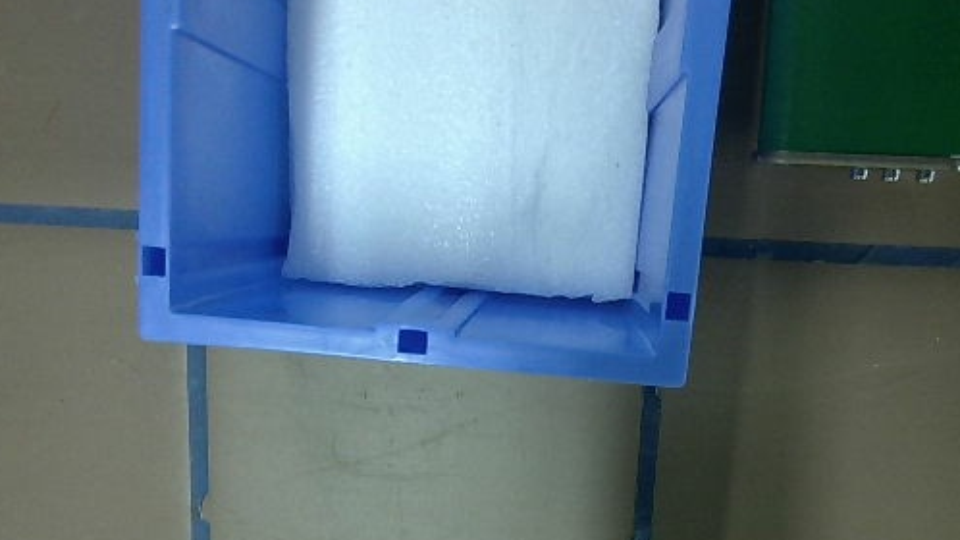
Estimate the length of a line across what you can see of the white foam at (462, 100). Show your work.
Physical size: about 16.2 cm
Endpoints: (289, 90), (645, 111)
Size in the image = sqrt((645 - 289)^2 + (111 - 90)^2) = 357 px
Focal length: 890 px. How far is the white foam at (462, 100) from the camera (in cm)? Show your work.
Depth = focal length * physical size / size in the image = 890 * 16.2 / 357 = 40.4 cm
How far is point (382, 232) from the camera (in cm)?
41.8
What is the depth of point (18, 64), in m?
0.438
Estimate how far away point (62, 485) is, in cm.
47.8
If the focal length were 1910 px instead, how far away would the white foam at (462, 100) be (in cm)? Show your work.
Depth = focal length * physical size / size in the image = 1910 * 16.2 / 357 = 86.7 cm
